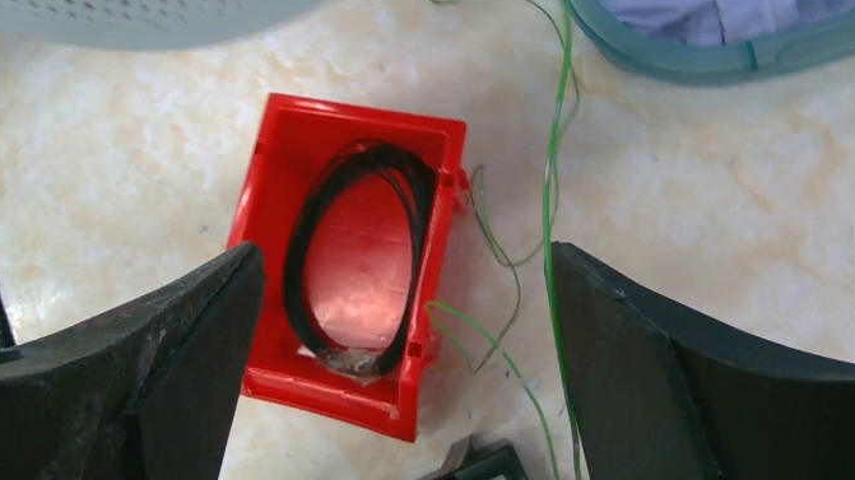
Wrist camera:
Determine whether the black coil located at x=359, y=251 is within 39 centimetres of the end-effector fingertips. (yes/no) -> Yes.
